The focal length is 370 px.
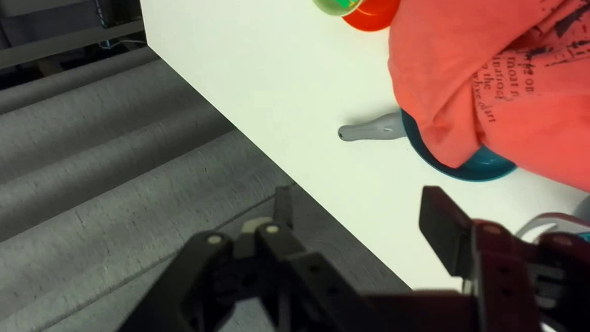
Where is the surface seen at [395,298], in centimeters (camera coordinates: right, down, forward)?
(2.5, 3.4, 9.6)

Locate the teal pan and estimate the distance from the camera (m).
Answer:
(485, 168), 0.327 m

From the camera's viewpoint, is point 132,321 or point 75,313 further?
point 75,313

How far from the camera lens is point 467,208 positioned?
379 mm

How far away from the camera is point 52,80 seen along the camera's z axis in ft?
3.370

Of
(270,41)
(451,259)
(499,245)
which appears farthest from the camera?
(270,41)

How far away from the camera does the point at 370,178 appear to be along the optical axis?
47.2 centimetres

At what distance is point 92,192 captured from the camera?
34.40 inches

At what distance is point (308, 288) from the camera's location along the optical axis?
8.9 centimetres

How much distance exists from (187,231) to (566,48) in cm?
74.4

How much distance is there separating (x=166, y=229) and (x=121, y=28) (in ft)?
7.909

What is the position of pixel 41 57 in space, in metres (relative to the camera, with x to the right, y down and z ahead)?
(-1.600, -0.687, 2.308)

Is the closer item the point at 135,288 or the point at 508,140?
the point at 508,140

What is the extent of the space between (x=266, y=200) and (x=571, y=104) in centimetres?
72.1

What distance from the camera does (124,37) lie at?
274.7 centimetres

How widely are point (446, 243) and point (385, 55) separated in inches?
10.70

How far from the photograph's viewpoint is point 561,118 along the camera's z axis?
0.231 metres

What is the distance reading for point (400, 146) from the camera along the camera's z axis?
0.410m
